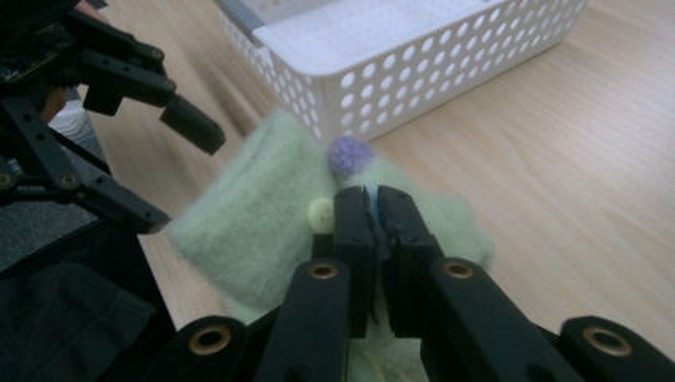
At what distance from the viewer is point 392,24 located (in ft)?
1.159

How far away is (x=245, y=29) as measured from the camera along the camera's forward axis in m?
0.217

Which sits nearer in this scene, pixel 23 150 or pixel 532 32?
pixel 23 150

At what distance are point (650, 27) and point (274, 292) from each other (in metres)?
0.437

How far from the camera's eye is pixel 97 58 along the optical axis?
0.190 metres

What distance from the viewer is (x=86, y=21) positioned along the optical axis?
189mm

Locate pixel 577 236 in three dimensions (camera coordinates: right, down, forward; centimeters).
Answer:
(14.9, 2.8, 21.3)

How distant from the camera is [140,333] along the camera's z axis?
0.273 m

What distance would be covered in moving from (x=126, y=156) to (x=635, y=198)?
14.28 inches

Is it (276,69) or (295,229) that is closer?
(295,229)

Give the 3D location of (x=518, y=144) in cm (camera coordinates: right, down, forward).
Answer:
(13.5, -3.5, 25.6)

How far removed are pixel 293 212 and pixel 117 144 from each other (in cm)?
24.5

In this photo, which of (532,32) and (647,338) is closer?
(647,338)

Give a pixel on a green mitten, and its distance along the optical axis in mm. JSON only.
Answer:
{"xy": [263, 231], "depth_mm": 93}

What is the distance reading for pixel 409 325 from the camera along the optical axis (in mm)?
76

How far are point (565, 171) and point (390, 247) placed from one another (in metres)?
0.221

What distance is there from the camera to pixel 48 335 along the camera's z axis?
10.34 inches

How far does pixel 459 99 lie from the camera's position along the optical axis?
0.285 meters
